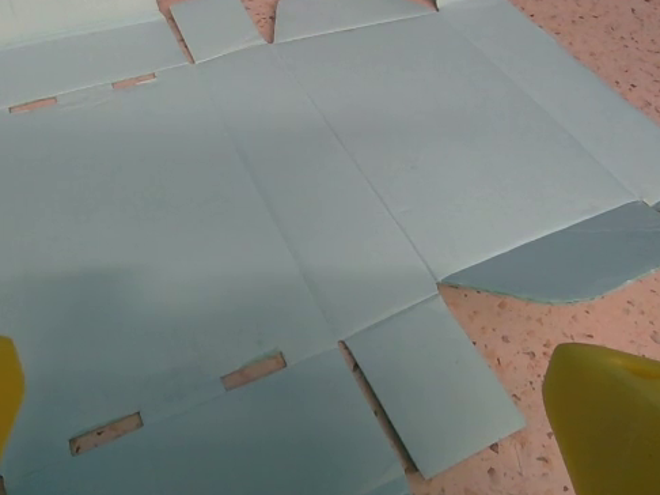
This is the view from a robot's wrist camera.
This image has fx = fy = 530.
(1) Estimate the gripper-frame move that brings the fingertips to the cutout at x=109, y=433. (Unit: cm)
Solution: Left by 4.8 cm; down by 5.8 cm; forward by 3.0 cm
